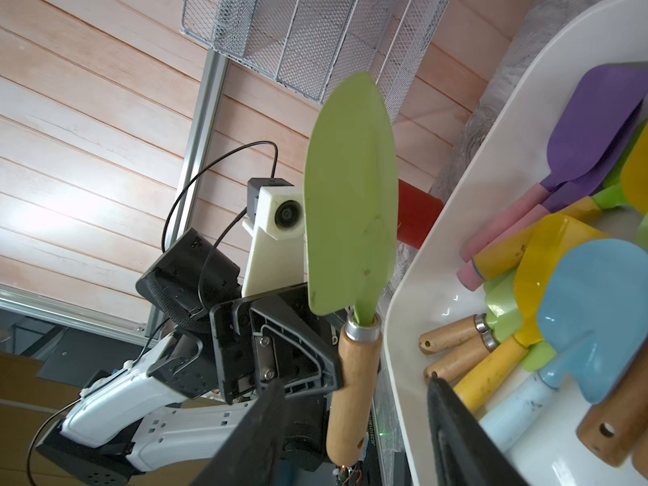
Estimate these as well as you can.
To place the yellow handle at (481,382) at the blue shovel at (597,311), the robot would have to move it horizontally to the right in the image.
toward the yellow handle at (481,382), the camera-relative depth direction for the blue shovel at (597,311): farther
